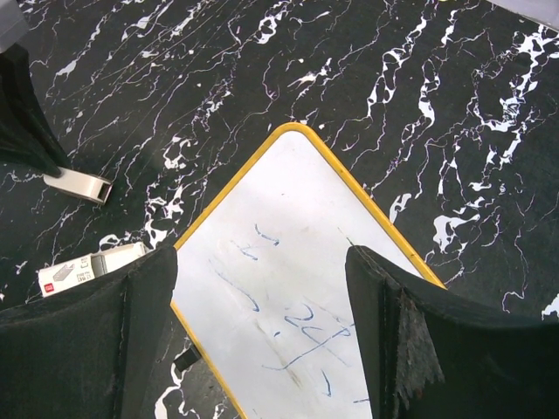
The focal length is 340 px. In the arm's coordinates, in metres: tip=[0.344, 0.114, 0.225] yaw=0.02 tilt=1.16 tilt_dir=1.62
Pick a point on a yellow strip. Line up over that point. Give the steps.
Yellow strip: at (363, 198)
Going straight down, the gripper lands at: (276, 277)
Gap right in the picture ≈ 0.060 m
Gap up in the picture ≈ 0.046 m
Picture right, in the arm's axes = (cos(yaw), sin(yaw)) = (cos(0.02), sin(0.02)) = (1.000, 0.020)
Picture up, in the arm's axes = (-sin(yaw), cos(yaw)) = (-0.020, 1.000)
Move = gap right × picture right + gap up × picture up = 0.060 × (1.000, 0.020) + 0.046 × (-0.020, 1.000) = (0.059, 0.047) m
Goal = tip + move = (0.344, 0.114) + (0.059, 0.047) = (0.403, 0.161) m
Distance to move = √(0.059² + 0.047²) = 0.075 m
Lined up before moving (within 0.02 m)? 0.075 ≥ 0.02, so no
